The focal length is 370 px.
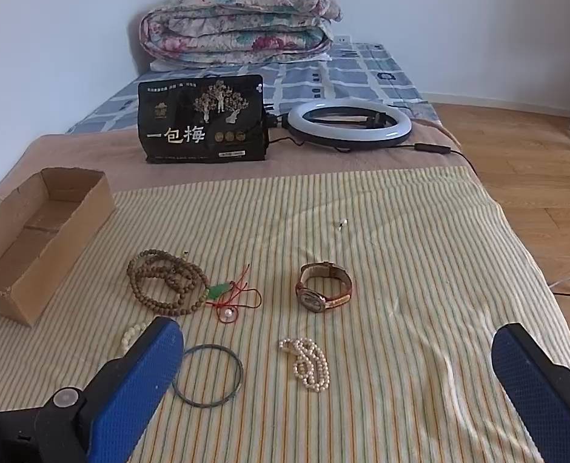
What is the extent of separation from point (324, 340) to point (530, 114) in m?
2.057

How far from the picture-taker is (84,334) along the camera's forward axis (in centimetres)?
36.9

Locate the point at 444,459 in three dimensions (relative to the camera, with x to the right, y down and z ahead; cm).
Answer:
(12.3, 19.0, 24.4)

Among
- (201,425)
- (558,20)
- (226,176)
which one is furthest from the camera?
(558,20)

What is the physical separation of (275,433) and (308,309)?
14.4cm

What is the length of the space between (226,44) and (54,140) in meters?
0.735

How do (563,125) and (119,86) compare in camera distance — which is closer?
(119,86)

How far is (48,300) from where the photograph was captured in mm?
404

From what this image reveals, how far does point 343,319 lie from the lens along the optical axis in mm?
374

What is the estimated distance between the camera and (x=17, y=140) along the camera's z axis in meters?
0.723

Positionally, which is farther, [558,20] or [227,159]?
[558,20]

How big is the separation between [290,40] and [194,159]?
2.689ft

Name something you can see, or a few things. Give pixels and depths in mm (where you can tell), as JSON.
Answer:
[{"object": "folded quilt", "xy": [241, 25], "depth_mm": 1196}, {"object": "striped sheet", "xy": [362, 428], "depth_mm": 279}, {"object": "ring light", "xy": [350, 122]}, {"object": "wristwatch", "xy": [324, 286], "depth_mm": 412}, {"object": "black printed pouch", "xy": [202, 122], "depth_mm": 625}, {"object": "empty cardboard box", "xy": [28, 240], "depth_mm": 491}]

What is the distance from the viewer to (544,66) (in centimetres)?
155.1

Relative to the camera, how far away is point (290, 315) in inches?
15.25

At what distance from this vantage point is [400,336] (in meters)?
0.348

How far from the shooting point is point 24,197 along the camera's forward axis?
0.517m

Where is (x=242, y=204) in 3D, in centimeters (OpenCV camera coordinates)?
(-6.2, -3.9, 54.2)
